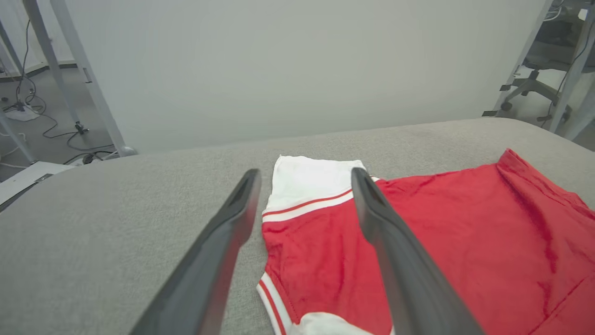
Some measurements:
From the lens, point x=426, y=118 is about 676 mm away.
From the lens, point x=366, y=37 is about 515 mm away.
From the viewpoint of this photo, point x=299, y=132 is 634 mm away.
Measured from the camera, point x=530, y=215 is 251 mm away.
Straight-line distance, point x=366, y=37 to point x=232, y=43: 300 mm.
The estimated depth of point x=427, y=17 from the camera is 509 mm.
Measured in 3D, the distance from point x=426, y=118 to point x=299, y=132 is 388 mm.
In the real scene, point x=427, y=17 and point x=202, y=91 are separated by 549 mm, point to point.
